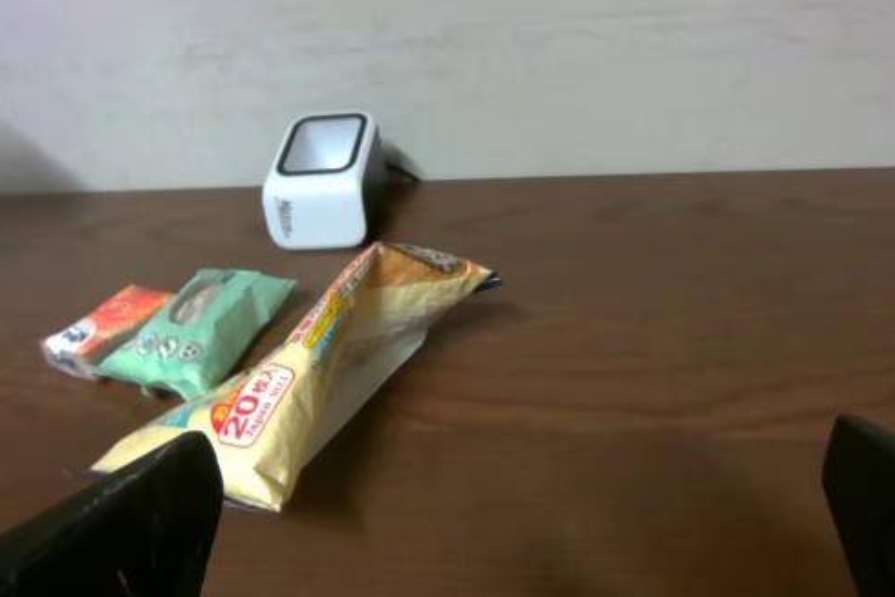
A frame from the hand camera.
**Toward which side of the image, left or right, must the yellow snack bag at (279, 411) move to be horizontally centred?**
right

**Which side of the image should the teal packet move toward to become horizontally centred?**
right

